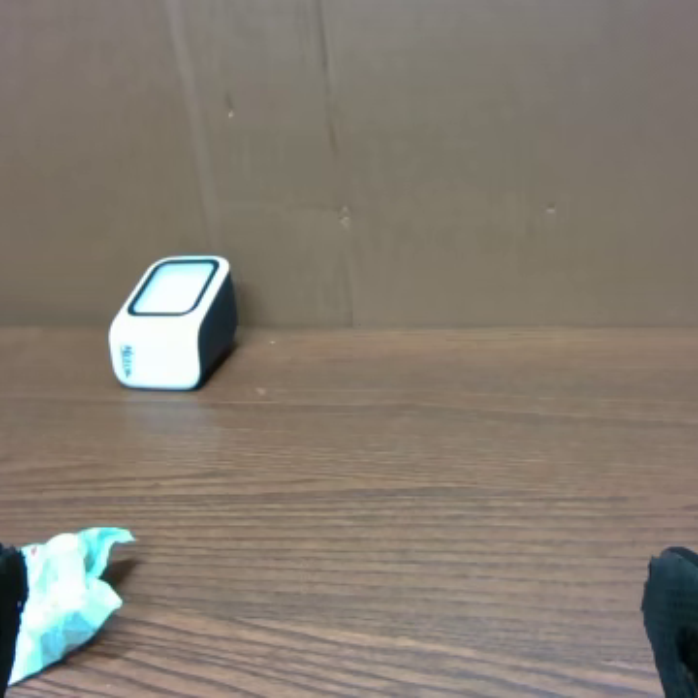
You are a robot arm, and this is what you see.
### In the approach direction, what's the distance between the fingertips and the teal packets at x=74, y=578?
The teal packets at x=74, y=578 is 16.2 cm ahead.

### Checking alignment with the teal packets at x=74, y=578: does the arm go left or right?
Left!

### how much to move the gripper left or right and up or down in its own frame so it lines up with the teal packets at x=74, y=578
You'd move 13.6 cm to the left and 16.2 cm down.

